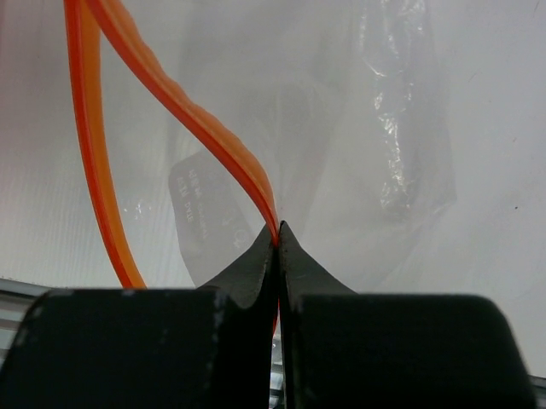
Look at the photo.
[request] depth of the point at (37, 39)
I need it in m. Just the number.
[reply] 0.276
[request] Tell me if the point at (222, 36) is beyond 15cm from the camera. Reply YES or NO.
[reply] YES
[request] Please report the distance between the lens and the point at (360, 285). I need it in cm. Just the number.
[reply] 35.5
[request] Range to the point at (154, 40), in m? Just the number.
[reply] 0.289
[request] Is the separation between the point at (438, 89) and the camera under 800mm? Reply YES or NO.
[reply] YES
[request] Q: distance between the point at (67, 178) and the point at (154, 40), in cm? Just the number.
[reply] 14.3
